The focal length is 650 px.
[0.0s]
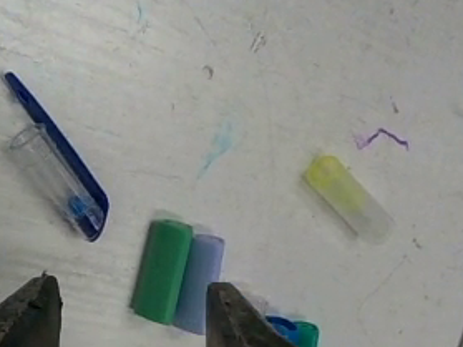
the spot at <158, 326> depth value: 21 cm
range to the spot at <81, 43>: 18 cm
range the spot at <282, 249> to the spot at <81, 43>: 10 cm
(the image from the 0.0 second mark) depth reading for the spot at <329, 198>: 23 cm
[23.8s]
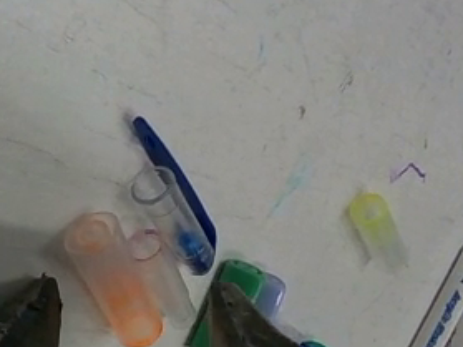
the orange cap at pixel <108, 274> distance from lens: 16 cm
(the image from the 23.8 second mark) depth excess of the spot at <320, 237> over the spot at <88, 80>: 9 cm
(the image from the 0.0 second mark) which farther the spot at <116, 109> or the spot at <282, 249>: The spot at <282, 249>
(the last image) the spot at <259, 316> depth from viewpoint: 12 cm
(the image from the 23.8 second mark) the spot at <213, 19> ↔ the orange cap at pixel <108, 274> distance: 7 cm
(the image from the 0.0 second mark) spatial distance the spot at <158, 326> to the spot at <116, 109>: 7 cm
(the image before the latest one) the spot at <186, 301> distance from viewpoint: 20 cm
